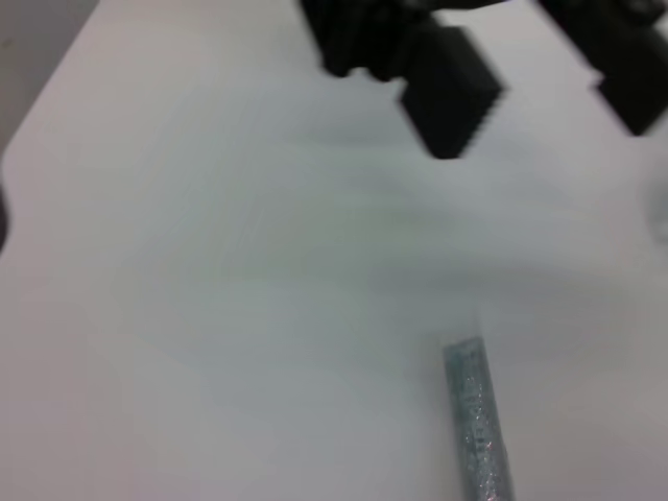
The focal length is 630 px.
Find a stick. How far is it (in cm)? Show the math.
Location: (478, 429)
Opposite edges: (452, 424), (497, 416)
Apparent size = √((497 − 452)² + (424 − 416)²) = 46 px
True size ≈ 1.6 cm
Distance = focal length × true size / apparent size = 630 × 1.6 / 46 = 21.9 cm
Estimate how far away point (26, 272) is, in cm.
25.9
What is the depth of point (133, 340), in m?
0.240
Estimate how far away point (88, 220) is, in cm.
28.0
